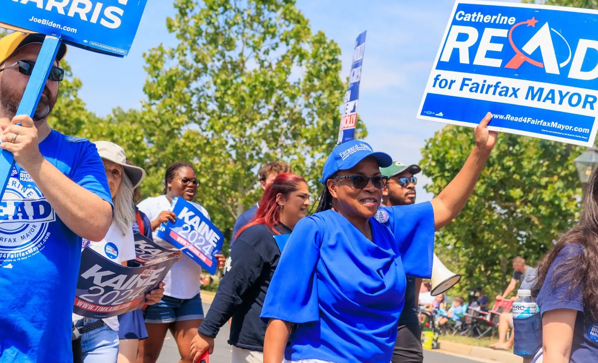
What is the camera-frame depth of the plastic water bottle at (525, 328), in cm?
295.7
